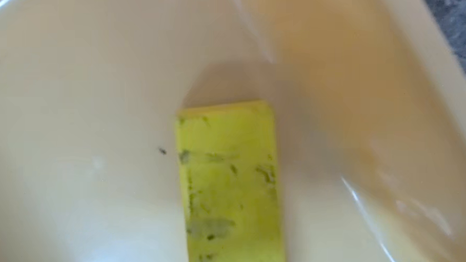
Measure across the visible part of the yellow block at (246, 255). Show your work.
Actual span ≈ 2.9 cm
Edge pixels: (189, 260), (284, 253)
Apparent span = sqrt((284 - 189)^2 + (260 - 253)^2) = 95 px
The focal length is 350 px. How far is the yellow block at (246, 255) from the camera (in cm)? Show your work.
Depth = focal length * actual span / apparent span = 350 * 2.9 / 95 = 10.7 cm
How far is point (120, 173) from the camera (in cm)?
11.8
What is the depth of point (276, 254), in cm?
10.8
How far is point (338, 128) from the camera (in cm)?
11.6
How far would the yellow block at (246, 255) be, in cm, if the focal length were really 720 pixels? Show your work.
Depth = focal length * actual span / apparent span = 720 * 2.9 / 95 = 22.0 cm
